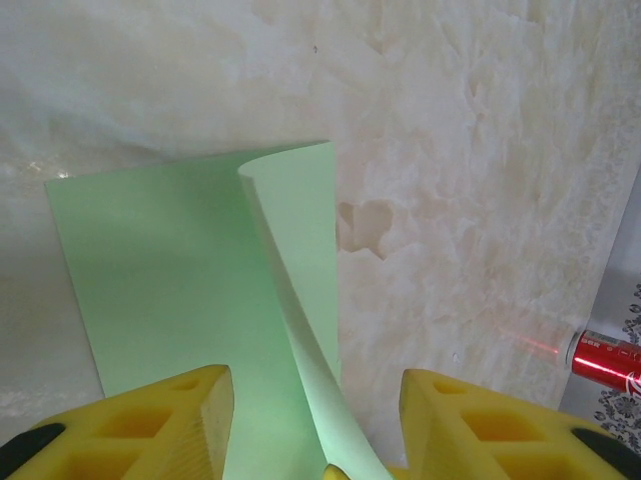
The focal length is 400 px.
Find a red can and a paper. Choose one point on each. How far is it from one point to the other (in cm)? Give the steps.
Red can: at (608, 360), depth ≈ 51.2 cm
Paper: at (172, 277), depth ≈ 12.5 cm
Offset across the image ≈ 45.5 cm
Depth offset = 51.2 − 12.5 = 38.7 cm
Total distance = √(offset across the image² + depth offset²) = √(45.5² + 38.7²) = 59.7 cm
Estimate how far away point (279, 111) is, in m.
0.138
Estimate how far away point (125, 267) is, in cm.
11.4
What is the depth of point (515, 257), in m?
0.325
